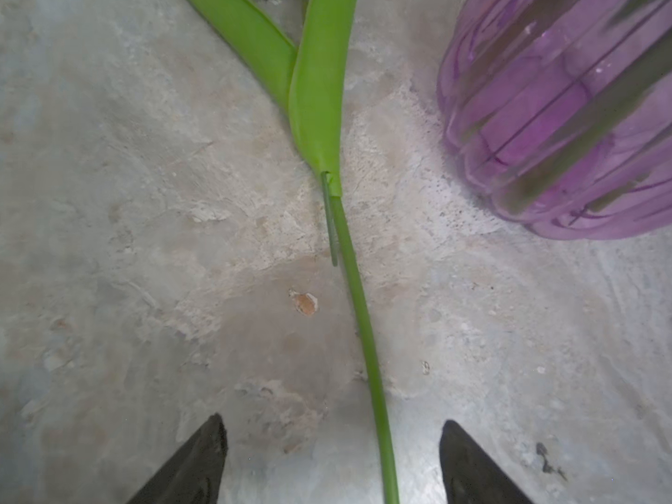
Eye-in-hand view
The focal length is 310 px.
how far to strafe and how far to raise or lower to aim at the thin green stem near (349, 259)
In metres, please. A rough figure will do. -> 0.01m right and 0.03m up, then it's aligned.
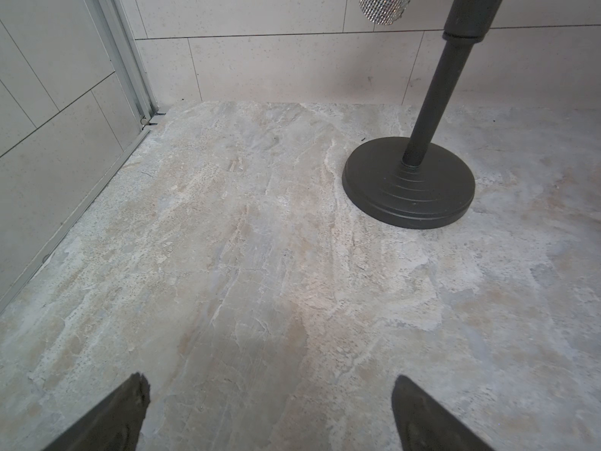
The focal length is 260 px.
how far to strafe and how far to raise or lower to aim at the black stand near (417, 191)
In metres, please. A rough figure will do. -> 0.13m right and 0.02m up, then it's aligned.
